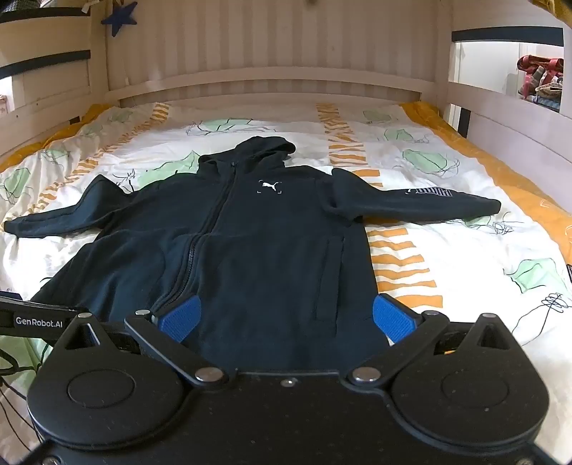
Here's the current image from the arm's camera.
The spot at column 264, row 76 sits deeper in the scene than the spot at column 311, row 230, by seventy-six centimetres.
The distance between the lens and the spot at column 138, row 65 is one hundred three centimetres.
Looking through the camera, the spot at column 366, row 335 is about twenty centimetres away.
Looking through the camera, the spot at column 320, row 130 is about eighty-three centimetres away.
